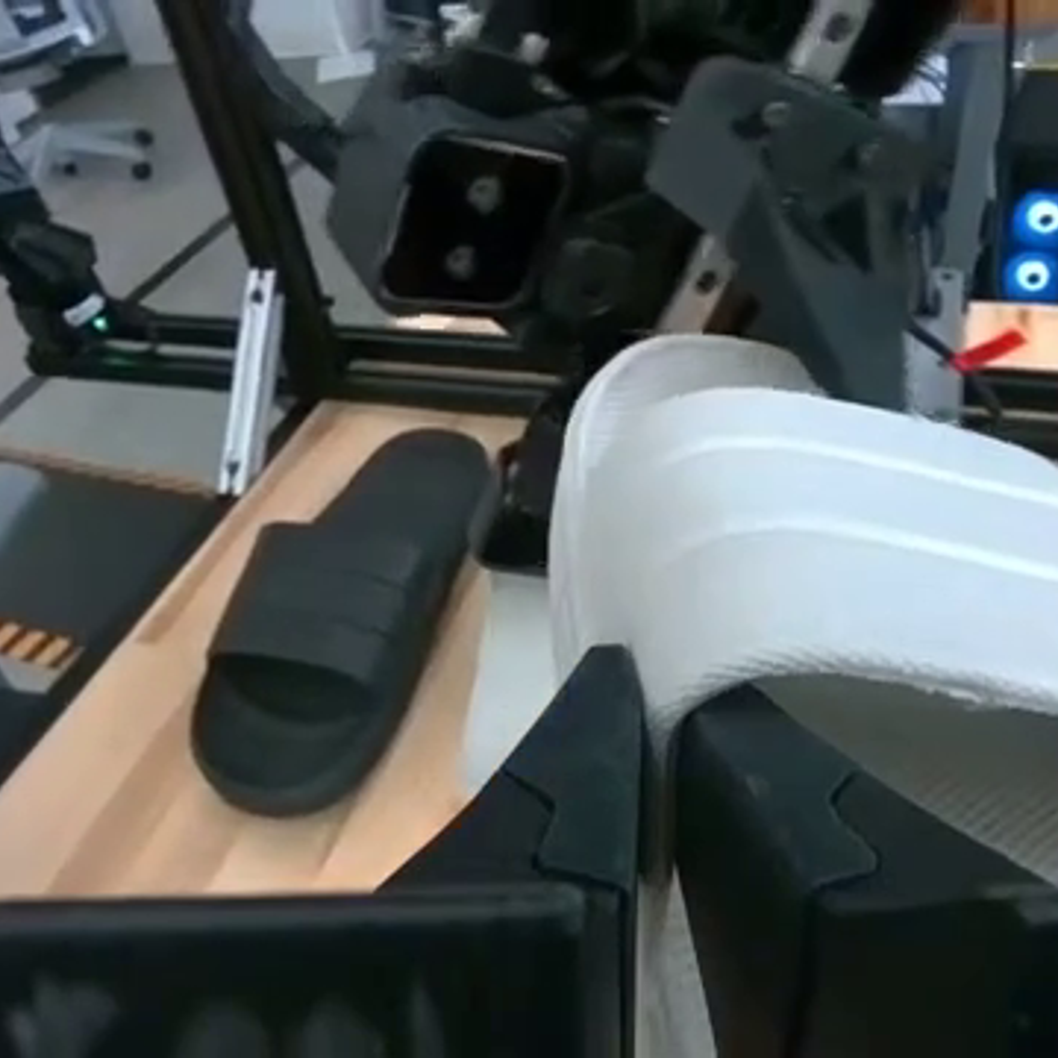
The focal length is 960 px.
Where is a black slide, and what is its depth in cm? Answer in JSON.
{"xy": [321, 648], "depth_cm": 45.8}
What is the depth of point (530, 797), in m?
0.07
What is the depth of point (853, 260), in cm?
17.4
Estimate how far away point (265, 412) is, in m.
0.66
